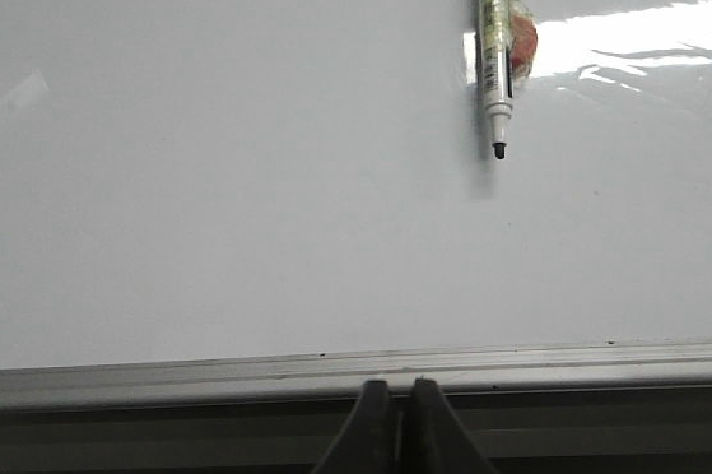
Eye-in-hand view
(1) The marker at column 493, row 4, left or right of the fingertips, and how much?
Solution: Should be 2.0 inches to the right.
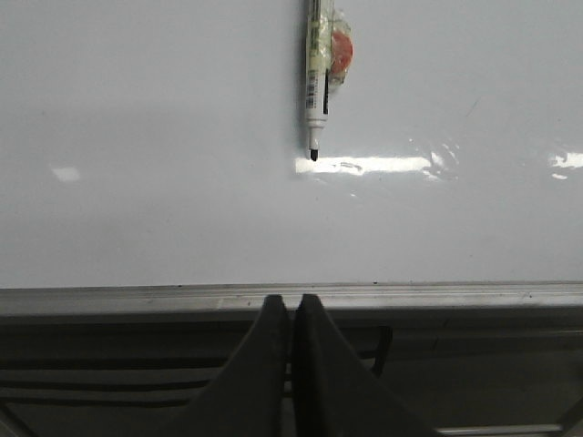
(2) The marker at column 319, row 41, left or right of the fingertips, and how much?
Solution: Should be 0.8 inches to the right.
